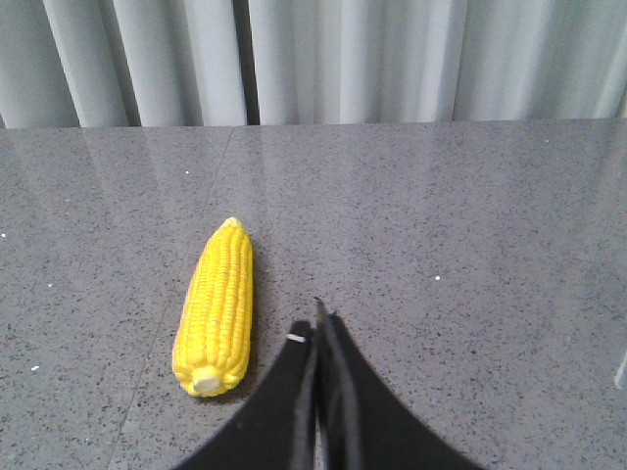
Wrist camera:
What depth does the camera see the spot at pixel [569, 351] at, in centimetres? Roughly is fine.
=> 35 centimetres.
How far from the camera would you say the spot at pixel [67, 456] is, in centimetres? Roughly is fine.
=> 29 centimetres.
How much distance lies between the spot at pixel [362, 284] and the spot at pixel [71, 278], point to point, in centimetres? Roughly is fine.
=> 26 centimetres.
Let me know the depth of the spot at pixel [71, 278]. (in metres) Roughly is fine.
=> 0.43 metres.
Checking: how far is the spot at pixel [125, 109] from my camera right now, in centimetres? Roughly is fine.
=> 72 centimetres.
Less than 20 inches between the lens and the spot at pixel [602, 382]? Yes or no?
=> Yes.
